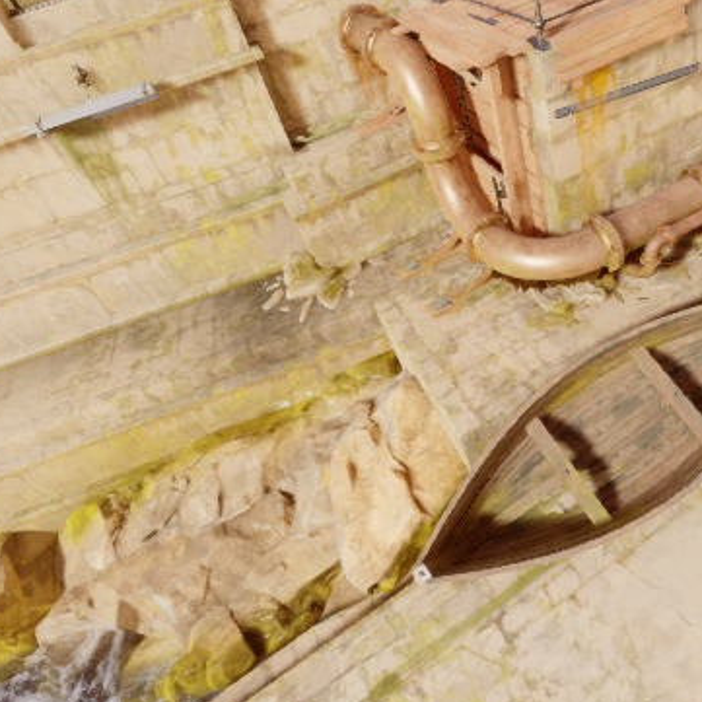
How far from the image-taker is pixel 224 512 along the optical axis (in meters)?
9.65

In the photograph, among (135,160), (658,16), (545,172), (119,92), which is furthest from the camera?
(135,160)

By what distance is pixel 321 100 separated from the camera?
933 centimetres

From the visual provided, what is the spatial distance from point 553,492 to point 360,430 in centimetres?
273

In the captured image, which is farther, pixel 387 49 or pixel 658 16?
pixel 387 49

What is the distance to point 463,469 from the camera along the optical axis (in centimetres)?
807

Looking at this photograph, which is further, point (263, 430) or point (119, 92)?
point (263, 430)

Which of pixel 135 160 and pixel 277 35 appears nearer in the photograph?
pixel 277 35

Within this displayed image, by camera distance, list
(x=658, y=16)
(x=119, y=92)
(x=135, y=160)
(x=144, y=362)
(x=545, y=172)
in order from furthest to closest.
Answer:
(x=144, y=362)
(x=135, y=160)
(x=119, y=92)
(x=545, y=172)
(x=658, y=16)

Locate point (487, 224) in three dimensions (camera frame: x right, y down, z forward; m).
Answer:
(1.75, -1.62, 7.63)

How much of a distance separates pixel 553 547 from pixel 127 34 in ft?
26.9

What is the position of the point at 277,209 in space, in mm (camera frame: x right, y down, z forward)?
(-1113, -2280, 9926)

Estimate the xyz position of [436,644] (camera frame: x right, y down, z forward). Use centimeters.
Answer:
(103, 330, 735)

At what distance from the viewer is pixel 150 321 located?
10.7 meters

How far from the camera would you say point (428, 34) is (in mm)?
7019

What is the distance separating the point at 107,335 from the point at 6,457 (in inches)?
87.1

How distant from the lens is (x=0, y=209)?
955cm

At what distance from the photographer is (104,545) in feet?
34.2

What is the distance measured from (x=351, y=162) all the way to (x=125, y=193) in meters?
3.37

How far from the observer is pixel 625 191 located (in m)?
7.41

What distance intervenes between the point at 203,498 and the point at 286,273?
3.59m

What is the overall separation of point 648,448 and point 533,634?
2.52 m

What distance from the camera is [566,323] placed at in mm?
7818
